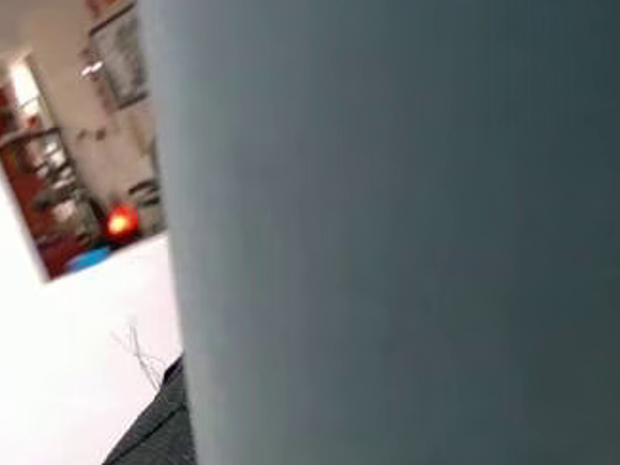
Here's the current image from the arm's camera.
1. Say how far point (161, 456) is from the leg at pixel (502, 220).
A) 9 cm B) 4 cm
B)
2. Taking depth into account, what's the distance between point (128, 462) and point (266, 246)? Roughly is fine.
3 cm
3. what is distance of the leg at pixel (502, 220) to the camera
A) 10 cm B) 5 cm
B)
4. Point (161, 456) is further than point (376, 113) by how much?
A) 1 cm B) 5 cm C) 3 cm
C)
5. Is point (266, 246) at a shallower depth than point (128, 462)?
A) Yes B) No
A)
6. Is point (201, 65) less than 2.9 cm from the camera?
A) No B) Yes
A)
